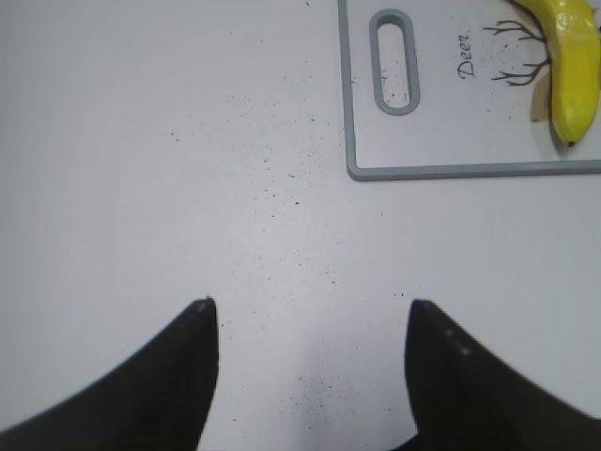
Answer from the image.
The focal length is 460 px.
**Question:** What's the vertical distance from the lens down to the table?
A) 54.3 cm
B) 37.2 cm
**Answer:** B

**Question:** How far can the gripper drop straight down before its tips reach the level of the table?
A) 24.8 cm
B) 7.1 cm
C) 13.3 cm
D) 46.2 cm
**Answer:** A

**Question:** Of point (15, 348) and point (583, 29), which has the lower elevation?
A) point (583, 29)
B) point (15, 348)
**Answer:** B

